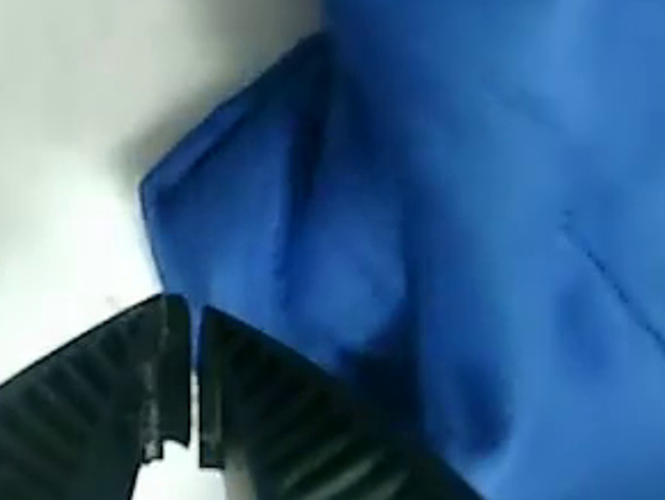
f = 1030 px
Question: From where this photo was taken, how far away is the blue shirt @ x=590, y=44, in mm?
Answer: around 139 millimetres

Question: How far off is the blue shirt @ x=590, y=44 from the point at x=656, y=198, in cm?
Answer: around 2.5 centimetres

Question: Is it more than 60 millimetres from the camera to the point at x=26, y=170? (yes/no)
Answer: yes

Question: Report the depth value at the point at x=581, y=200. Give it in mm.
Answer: around 147 millimetres

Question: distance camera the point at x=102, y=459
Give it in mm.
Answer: around 102 millimetres

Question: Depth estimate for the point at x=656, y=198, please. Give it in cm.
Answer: around 15.0 centimetres

